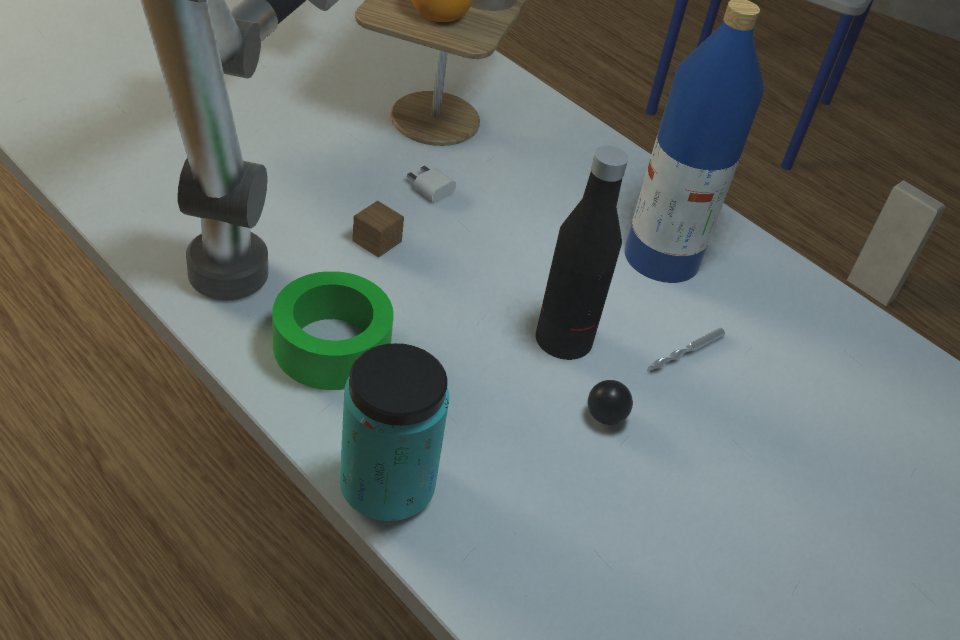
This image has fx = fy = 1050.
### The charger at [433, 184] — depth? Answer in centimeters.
The camera is 120.2 cm from the charger at [433, 184].

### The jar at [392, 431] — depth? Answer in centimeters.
The camera is 80.8 cm from the jar at [392, 431].

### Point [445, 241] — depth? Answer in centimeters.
The camera is 116.6 cm from point [445, 241].

